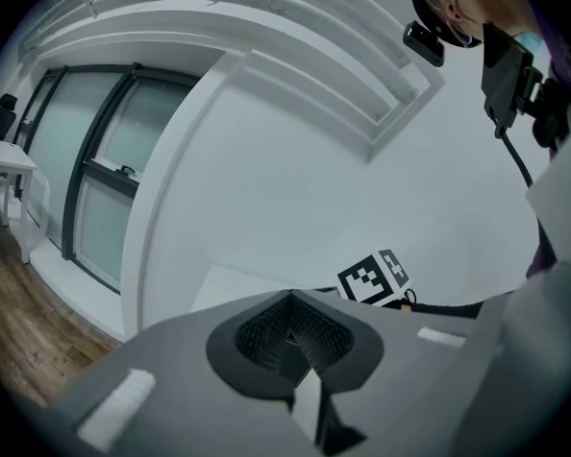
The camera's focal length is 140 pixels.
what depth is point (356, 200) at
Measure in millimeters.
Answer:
It's roughly 769 mm from the lens.
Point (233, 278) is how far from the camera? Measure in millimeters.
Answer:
Roughly 560 mm from the viewpoint.
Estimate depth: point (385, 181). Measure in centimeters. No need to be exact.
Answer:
62 cm from the camera.
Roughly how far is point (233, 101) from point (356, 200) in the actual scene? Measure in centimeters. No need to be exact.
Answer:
It's about 84 cm.
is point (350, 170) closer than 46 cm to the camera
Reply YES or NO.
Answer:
NO
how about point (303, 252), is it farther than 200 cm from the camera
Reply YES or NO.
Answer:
NO
